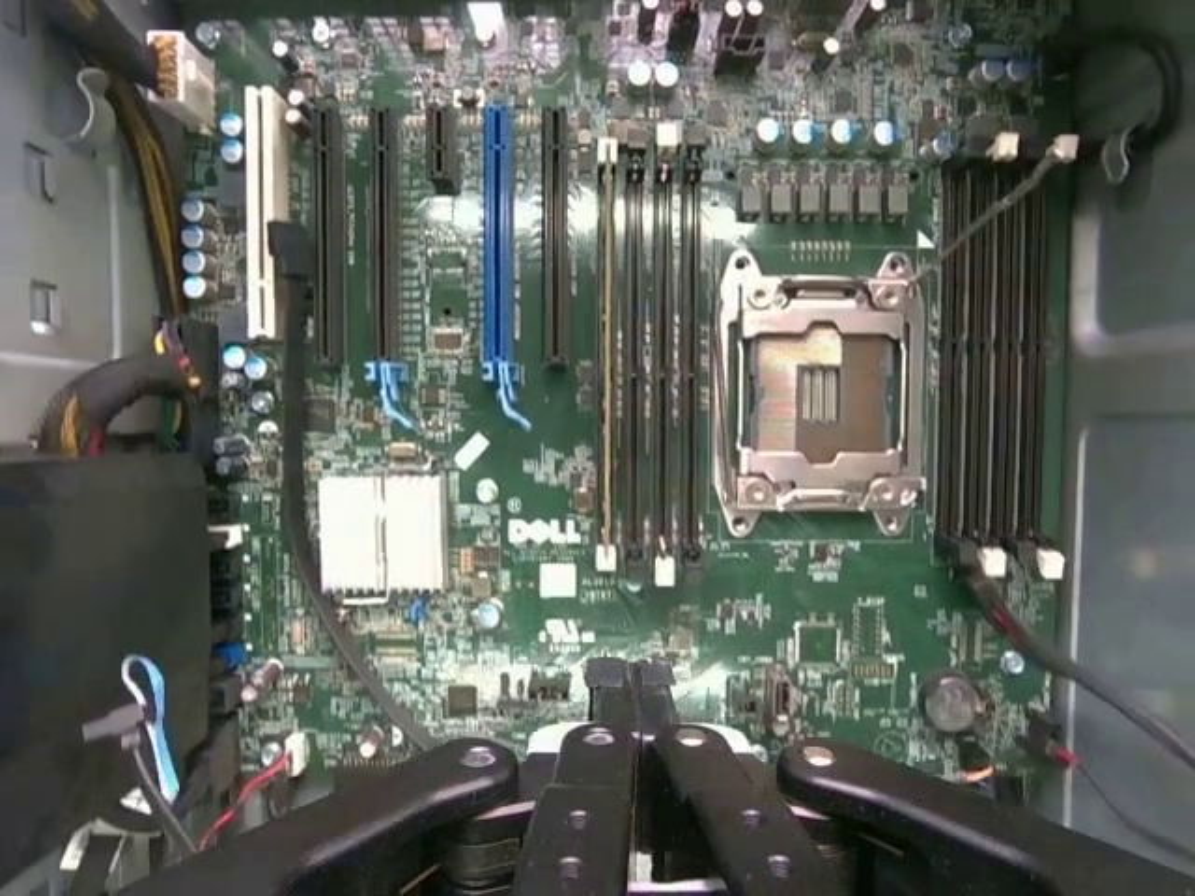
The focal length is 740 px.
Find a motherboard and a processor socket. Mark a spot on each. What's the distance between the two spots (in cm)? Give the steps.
Motherboard: at (645, 381), depth ~ 26.7 cm
Processor socket: at (818, 355), depth ~ 26.5 cm
Offset across the image ~ 6.3 cm
Depth offset = 26.7 - 26.5 = 0.2 cm
Straight-line distance = sqrt(offset across the image**2 + depth offset**2) = sqrt(6.3**2 + 0.2**2) = 6.3 cm
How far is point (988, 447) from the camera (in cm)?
26.9
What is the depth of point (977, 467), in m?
0.267
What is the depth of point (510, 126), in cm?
26.2
